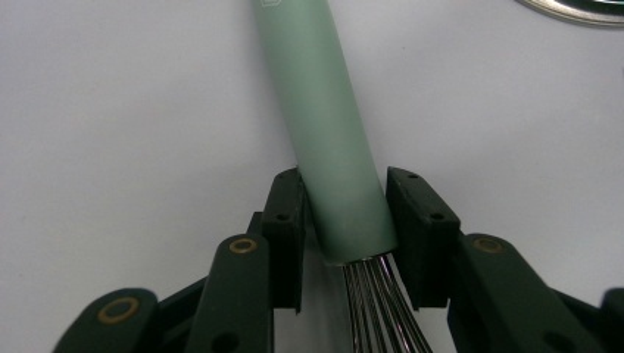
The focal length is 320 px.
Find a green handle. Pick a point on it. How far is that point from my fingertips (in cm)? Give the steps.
Where the fingertips would meet: pixel (339, 197), depth ≈ 11.4 cm
Green handle: pixel (295, 21), depth ≈ 9.6 cm
Forward = object depth - fingertip depth = 9.6 - 11.4 = -1.8 cm
Right of the fingertips ≈ -1.5 cm
Down from the fingertips ≈ -5.5 cm
Straight-line distance = sqrt(forward^2 + right^2 + down^2) = sqrt((-1.8)^2 + (-1.5)^2 + (-5.5)^2) = 6.0 cm
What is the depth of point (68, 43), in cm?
11.5
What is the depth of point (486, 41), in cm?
12.4
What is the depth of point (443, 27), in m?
0.124
